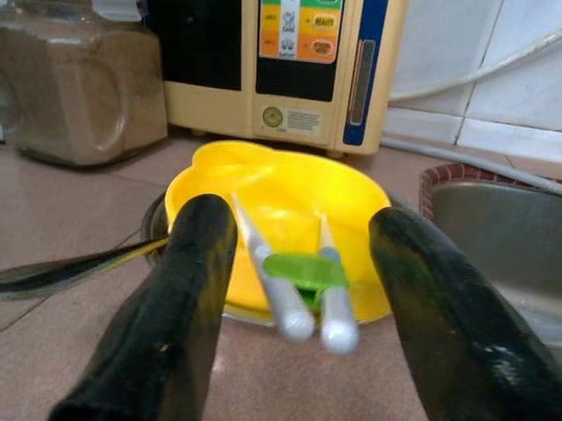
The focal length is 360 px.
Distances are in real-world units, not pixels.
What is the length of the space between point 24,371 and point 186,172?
0.112 metres

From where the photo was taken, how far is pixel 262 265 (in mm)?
100

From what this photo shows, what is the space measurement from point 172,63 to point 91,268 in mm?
260

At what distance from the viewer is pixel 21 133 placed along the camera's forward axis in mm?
291

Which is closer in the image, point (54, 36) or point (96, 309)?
point (96, 309)

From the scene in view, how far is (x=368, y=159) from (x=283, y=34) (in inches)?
6.01

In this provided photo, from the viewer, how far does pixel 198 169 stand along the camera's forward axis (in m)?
0.201

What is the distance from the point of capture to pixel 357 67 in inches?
11.50

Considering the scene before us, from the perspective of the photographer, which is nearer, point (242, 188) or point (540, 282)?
point (242, 188)

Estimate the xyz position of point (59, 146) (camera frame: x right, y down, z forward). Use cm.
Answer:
(-18.2, -5.1, 28.2)

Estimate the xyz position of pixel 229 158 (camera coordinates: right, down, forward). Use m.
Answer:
(-0.035, -0.033, 0.224)

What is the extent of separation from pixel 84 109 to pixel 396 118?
1.161 feet

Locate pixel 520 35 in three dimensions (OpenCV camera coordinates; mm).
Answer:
(257, -191, 382)

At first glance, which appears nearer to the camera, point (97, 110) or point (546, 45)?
point (97, 110)

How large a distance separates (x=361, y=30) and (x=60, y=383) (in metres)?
0.296

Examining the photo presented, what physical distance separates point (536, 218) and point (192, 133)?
382mm

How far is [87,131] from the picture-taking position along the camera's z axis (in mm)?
273

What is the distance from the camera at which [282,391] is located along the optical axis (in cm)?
14.5

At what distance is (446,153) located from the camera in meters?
0.388

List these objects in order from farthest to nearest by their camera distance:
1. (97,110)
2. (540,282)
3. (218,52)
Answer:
(540,282), (218,52), (97,110)

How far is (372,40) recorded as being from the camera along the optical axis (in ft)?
0.921

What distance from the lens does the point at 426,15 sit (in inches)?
15.66

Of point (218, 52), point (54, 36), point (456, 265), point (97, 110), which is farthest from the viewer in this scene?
point (218, 52)
